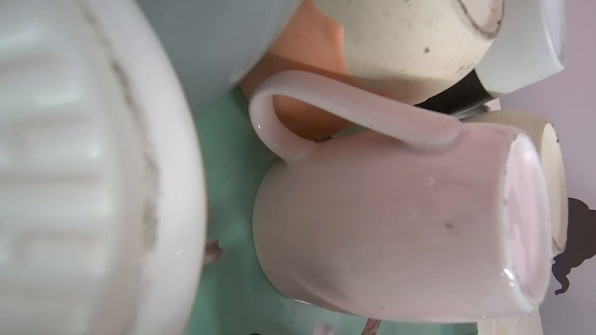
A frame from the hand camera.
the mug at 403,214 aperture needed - 7.8 cm.
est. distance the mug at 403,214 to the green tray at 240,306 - 8.8 cm.
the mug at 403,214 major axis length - 11.7 cm.
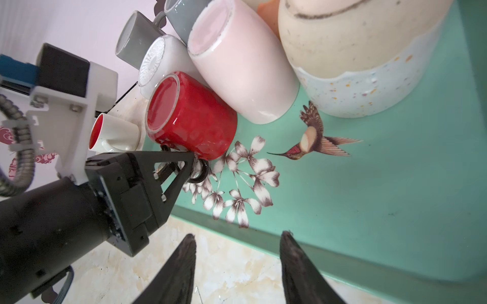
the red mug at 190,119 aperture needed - 7.0 cm.
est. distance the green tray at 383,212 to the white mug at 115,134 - 47.1 cm.
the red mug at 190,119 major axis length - 11.2 cm.
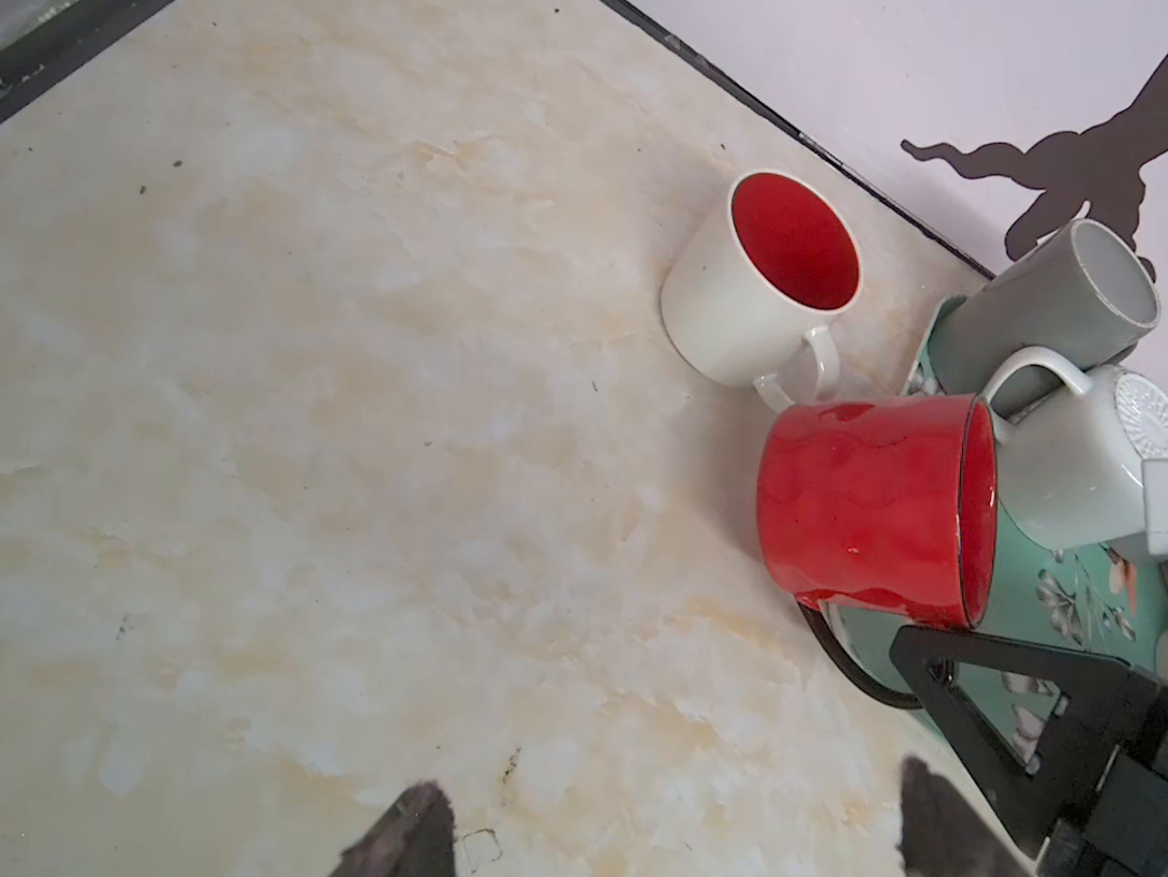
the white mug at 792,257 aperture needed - 8.2 cm.
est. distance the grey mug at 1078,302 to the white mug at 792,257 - 17.0 cm.
